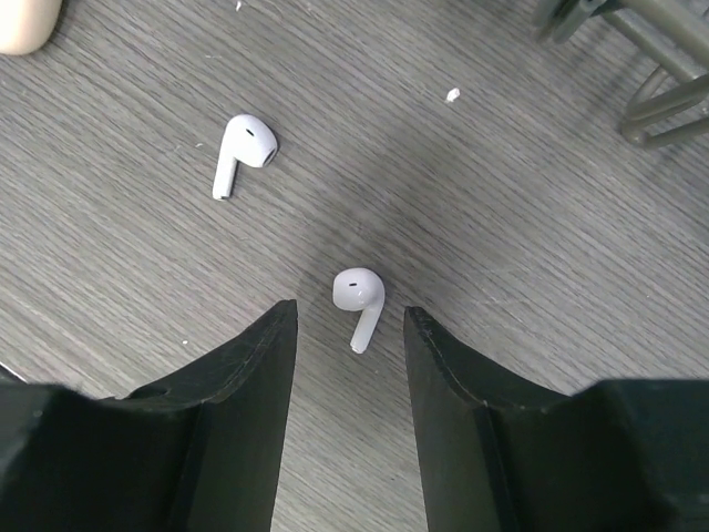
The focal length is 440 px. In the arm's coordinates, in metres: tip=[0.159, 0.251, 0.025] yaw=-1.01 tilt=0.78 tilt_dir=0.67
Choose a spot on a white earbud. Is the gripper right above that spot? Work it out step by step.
White earbud: pixel (358, 287)
Spot straight below the gripper: (350, 314)
Error right in the image ~ 0.003 m
Error up in the image ~ 0.010 m
Image right, in the arm's axes = (cos(yaw), sin(yaw)) = (cos(-1.01), sin(-1.01)) = (0.532, -0.847)
Image up, in the arm's axes = (-sin(yaw), cos(yaw)) = (0.847, 0.532)
Move = error right * image right + error up * image up = 0.003 * (0.532, -0.847) + 0.010 * (0.847, 0.532) = (0.010, 0.003) m
Goal = tip + move = (0.159, 0.251) + (0.010, 0.003) = (0.169, 0.254) m
Length of the move = sqrt(0.010**2 + 0.003**2) = 0.010 m
Lined up (within 0.02 m)? 0.010 < 0.02, so yes
